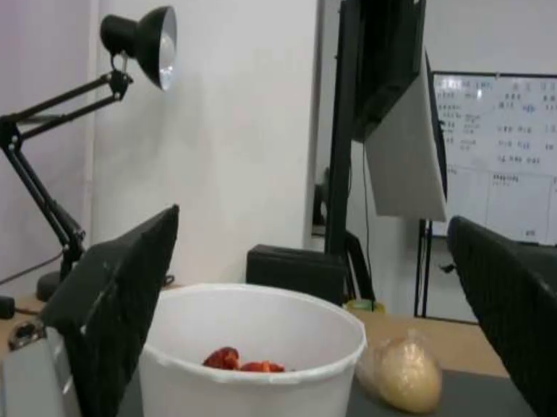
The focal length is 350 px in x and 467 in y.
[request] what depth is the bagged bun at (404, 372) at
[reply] I'd estimate 41.7 cm.
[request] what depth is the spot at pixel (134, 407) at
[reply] I'd estimate 38.2 cm.
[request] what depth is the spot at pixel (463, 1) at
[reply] I'd estimate 269.5 cm.
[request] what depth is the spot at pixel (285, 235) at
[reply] I'd estimate 84.4 cm.
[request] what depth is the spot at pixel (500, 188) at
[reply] I'd estimate 269.3 cm.
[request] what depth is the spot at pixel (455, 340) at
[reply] I'd estimate 67.6 cm.
